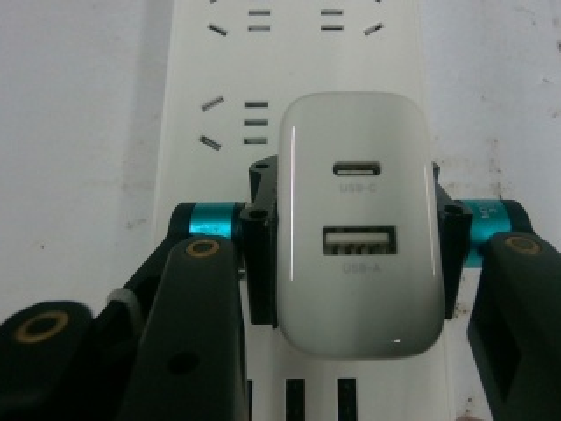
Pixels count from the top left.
the charger actual length	5.8 centimeters
the charger/the power strip at <267, 51> farther from lens	The power strip
the charger width (real)	3.3 centimeters
